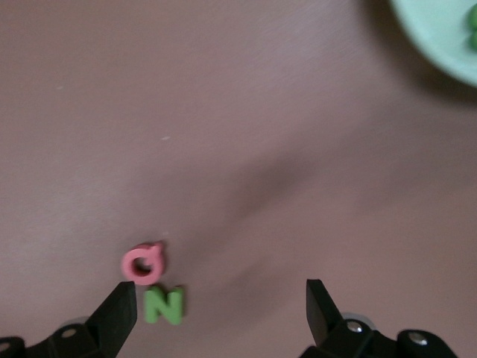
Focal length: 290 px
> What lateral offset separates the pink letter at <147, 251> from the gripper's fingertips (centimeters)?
The side offset from the fingertips to the pink letter at <147, 251> works out to 6.4 centimeters to the left.
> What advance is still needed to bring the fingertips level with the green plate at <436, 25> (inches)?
In the gripper's forward direction, the gap from the tips to the green plate at <436, 25> measures 1.8 inches.
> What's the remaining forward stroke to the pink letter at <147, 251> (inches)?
Looking down the gripper's axis, the fingertips are behind the pink letter at <147, 251> by 2.8 inches.
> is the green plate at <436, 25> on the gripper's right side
yes
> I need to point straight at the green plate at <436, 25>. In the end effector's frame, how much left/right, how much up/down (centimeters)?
In the gripper's own frame, pointing the fingers straight at the green plate at <436, 25> calls for a shift of 14.3 centimeters to the right and 15.9 centimeters up.
